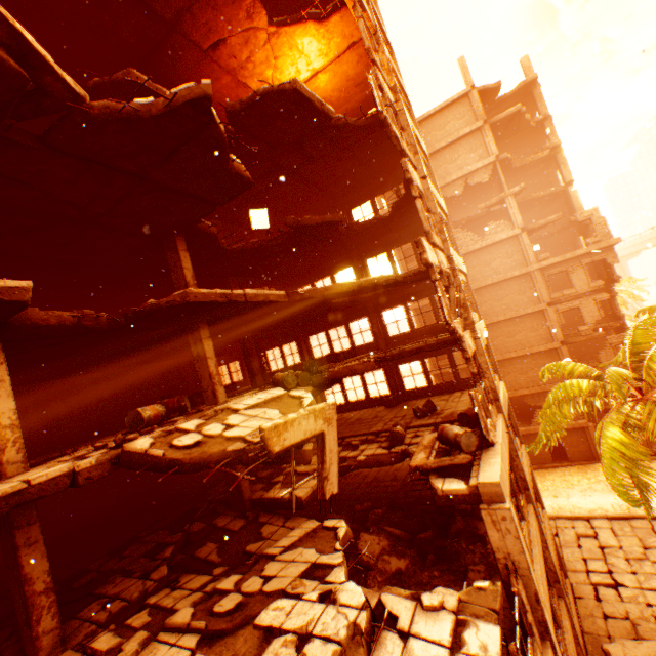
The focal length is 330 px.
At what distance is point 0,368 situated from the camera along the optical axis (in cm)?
621

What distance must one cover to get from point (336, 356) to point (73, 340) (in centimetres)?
1111

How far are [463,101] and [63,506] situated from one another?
120 ft

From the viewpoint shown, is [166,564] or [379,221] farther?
[379,221]

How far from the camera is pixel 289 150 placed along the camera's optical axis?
12898mm

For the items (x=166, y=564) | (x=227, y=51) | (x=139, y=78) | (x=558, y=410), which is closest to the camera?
(x=166, y=564)

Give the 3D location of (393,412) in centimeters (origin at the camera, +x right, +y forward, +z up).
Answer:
(312, 1574, -406)

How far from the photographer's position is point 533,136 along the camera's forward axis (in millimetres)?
30969

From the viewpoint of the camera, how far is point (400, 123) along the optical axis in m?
11.6

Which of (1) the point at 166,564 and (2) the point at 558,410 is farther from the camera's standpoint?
(2) the point at 558,410

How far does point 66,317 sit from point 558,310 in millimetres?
29529

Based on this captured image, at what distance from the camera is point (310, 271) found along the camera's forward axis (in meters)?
19.7

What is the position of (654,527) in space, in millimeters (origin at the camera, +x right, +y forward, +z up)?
(16407, 16484, -10019)

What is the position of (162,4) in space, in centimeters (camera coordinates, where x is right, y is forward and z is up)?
(-485, 960, 947)

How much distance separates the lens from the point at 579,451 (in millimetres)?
25266

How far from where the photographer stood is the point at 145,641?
17.4 feet

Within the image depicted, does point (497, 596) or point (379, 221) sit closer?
point (497, 596)

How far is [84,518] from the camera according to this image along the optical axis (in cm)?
1280

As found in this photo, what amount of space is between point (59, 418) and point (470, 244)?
95.7ft

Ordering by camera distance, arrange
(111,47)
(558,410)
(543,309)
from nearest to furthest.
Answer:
(111,47) → (558,410) → (543,309)

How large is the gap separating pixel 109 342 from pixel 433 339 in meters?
10.6

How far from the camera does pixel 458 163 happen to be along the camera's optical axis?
27.9 m

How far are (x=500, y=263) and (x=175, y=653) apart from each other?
29.3m
